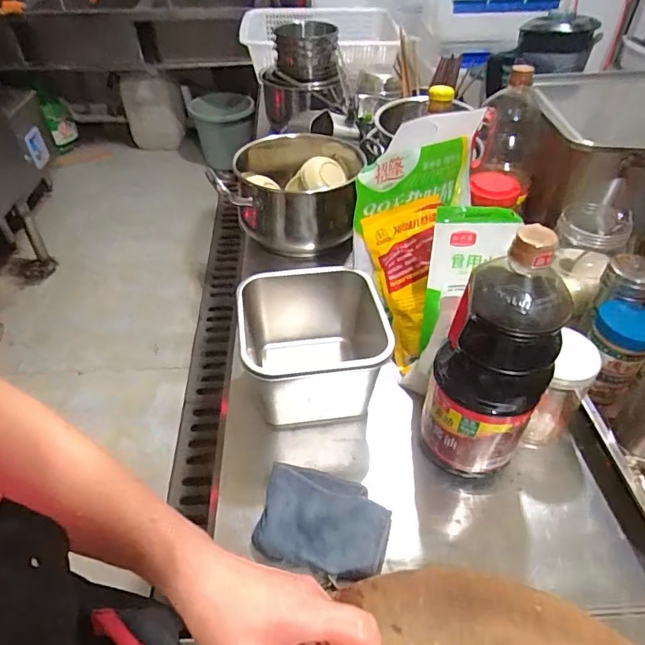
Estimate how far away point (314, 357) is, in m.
0.579
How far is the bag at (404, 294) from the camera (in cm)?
69.8
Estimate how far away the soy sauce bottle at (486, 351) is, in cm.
50.0
